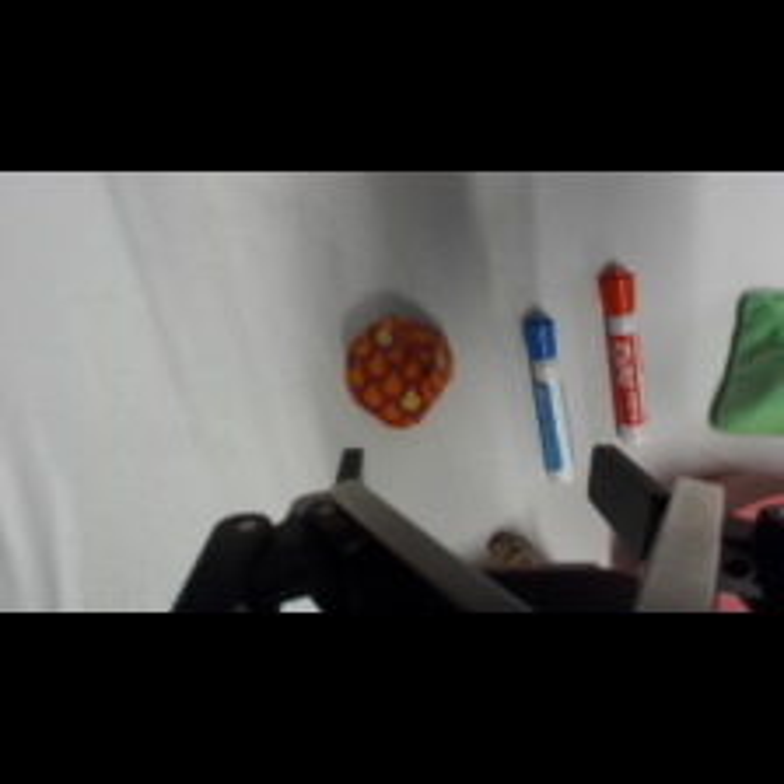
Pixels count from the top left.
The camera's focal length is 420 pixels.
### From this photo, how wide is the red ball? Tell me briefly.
Best guess: 6.0 cm.

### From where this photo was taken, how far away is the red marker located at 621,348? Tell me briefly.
The red marker located at 621,348 sits about 27.8 cm away.

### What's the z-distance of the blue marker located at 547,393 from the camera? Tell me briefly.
28.8 cm from the camera.

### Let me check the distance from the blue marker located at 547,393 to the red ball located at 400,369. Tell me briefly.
About 11.0 cm, straight-line.

